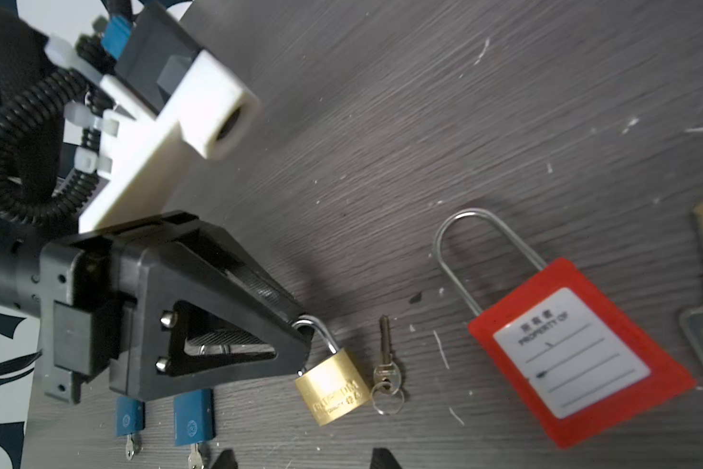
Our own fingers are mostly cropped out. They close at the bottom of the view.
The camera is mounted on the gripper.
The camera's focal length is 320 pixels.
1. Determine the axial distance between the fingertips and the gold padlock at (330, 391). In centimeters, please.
6.0 cm.
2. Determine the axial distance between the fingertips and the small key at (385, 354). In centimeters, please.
6.7 cm.
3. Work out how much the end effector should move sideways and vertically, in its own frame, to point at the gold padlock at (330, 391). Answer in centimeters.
Right by 1.5 cm, down by 3.2 cm.
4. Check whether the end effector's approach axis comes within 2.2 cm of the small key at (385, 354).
No.
